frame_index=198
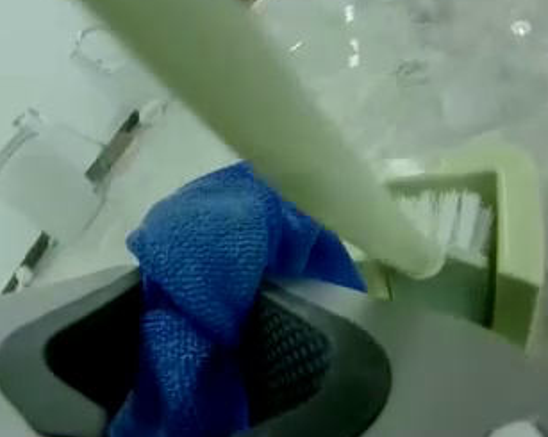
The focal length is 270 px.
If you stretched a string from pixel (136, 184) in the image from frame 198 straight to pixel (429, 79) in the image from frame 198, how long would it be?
89.0 cm.
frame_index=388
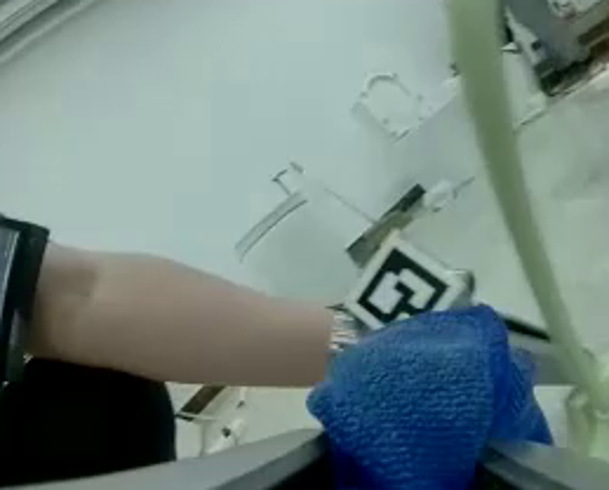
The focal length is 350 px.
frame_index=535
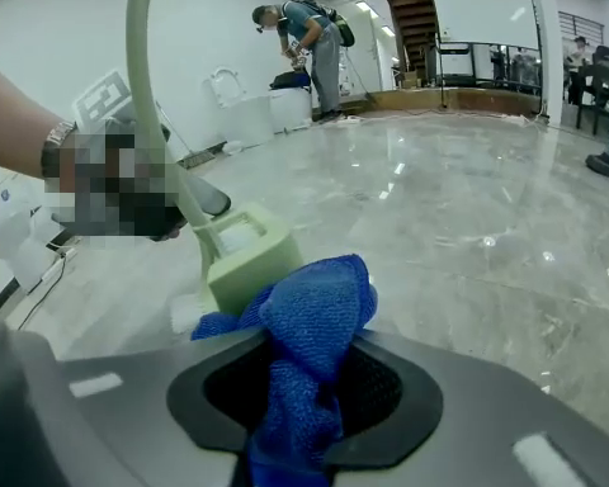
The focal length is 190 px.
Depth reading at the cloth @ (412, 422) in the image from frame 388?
7.5 cm.
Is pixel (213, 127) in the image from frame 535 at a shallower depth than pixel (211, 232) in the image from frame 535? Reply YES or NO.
NO.
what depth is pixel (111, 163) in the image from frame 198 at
152.1 cm.
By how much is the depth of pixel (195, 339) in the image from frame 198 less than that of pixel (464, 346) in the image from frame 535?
4.1 cm.
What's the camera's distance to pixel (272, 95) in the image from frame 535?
175.5 cm.
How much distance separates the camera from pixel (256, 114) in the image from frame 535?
134.2 cm.
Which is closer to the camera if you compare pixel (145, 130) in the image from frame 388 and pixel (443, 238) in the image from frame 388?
Pixel (443, 238) in the image from frame 388.
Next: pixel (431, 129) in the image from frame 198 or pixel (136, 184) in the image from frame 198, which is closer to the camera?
Pixel (431, 129) in the image from frame 198.
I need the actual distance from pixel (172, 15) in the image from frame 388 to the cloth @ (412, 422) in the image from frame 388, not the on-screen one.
281.1 cm.
